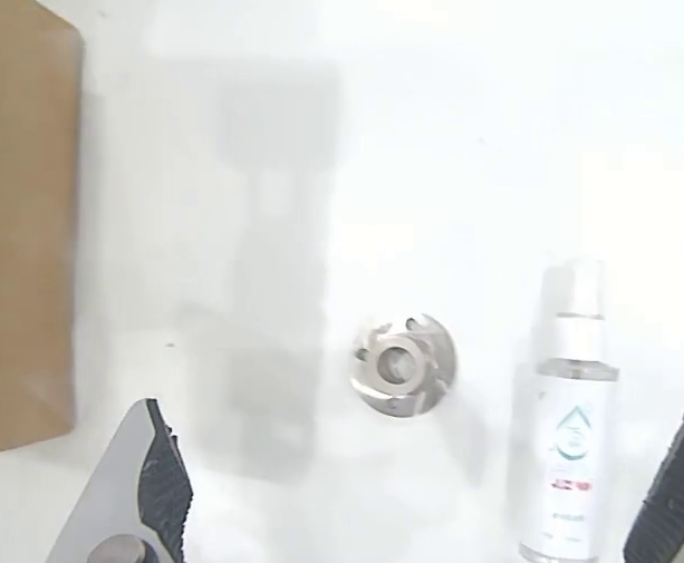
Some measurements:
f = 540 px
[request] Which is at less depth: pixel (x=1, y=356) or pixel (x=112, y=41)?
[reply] Pixel (x=1, y=356).
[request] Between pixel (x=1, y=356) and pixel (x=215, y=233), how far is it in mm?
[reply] Around 126 mm, point to point.
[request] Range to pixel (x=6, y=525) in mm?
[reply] It's 351 mm away.
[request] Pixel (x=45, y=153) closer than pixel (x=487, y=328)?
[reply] Nope.
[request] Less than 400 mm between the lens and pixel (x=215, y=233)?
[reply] Yep.
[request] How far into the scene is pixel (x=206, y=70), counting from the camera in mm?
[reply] Pixel (x=206, y=70) sits about 331 mm away.
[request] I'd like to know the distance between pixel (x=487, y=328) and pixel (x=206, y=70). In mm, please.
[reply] 209 mm
